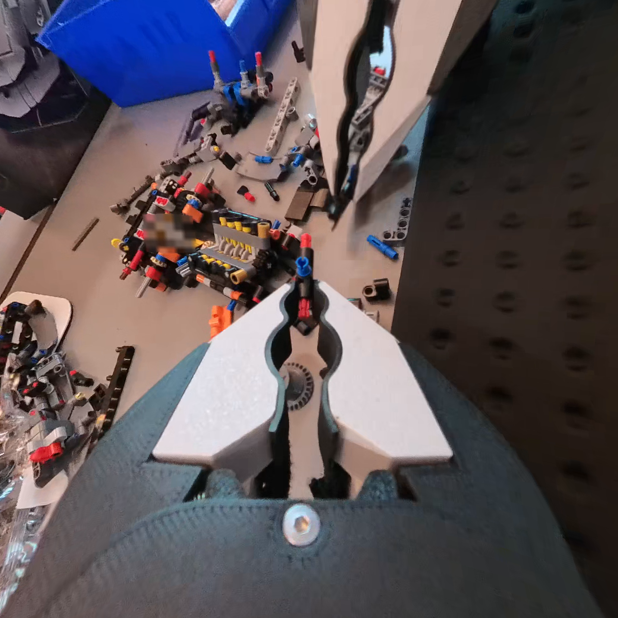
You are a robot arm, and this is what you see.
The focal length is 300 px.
> Does the point at (354, 431) sit beyond the 4.3 cm mark from the camera? Return a boolean.
true
> From where the camera sits, does the point at (536, 307) lie nearer than the point at (538, 19)? Return a boolean.
true
> What depth would a depth sensor at the camera report for the point at (387, 341), in centimeters? Number only.
9.5
> What depth would a depth sensor at the camera report for the point at (345, 66), in centimeters? Number only.
15.3
> Find the depth of the point at (471, 385). Answer in centimeters. Number only.
12.8
> How far do you reckon the point at (536, 307) is from the point at (387, 341), in centimeters? Number only.
8.1
